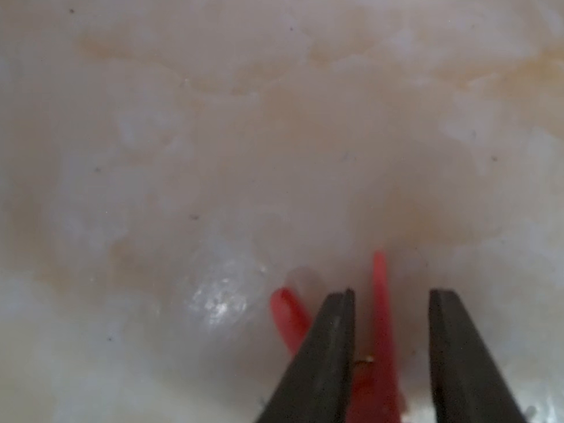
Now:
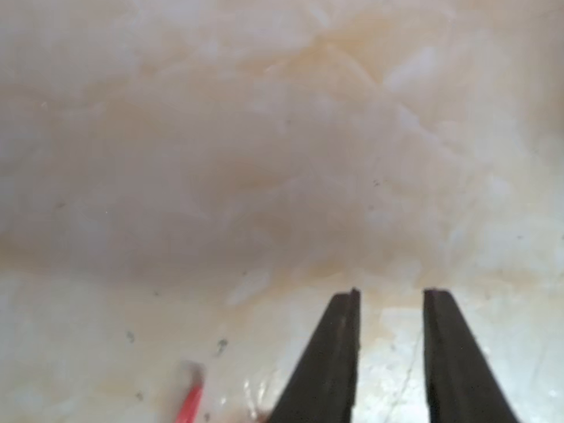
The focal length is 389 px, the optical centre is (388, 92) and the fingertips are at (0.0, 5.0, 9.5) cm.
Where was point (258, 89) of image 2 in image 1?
[457, 107]
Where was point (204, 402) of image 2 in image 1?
out of view
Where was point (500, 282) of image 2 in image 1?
out of view
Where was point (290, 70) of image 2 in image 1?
[503, 88]
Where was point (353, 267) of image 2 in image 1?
[558, 374]
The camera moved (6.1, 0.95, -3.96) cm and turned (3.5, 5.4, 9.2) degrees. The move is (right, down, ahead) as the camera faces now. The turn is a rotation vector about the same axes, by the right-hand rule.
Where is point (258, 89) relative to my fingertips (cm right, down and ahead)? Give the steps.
In image 1: (457, 107)
Lens distortion: small
With the camera's turn undone = (457, 107) rotated by (-3.5, -5.4, -9.2) degrees = (423, 122)
Parallax in x = 423 - 258 = 165 px
Pixels from centre = 423 - 388 = 35 px
Depth = (focal length * move right - pixels from centre * move ahead) / parallax = (389 * 6.1 - 35 * (-3.96)) / 165 = (2372.9 - (-138.6)) / 165 = 2511.5 / 165 = 15.2 cm
Right of the camera = (x - centre x) * depth / focal length = (258 - 388) * 15.2 / 389 = -5.1 cm
Down from the camera = (y - centre y) * depth / focal length = (89 - 92) * 15.2 / 389 = -0.1 cm
Offset = (right, down, depth) - fingertips = (-5.1, -0.1, 15.2) - (0.0, 5.0, 9.5) = (-5.1, -5.1, 5.7) cm
Is that point where the fingertips would close? no
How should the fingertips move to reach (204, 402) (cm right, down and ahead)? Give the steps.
In image 1: out of view, so can't triangulate
Depth ~ 13.6 cm
Right of the camera ~ -6.5 cm
Down from the camera ~ 10.2 cm
Offset = (right, down, depth) - fingertips = (-6.5, 10.2, 13.6) - (0.0, 5.0, 9.5) = (-6.5, 5.2, 4.1) cm
Is that point where the fingertips would close? no
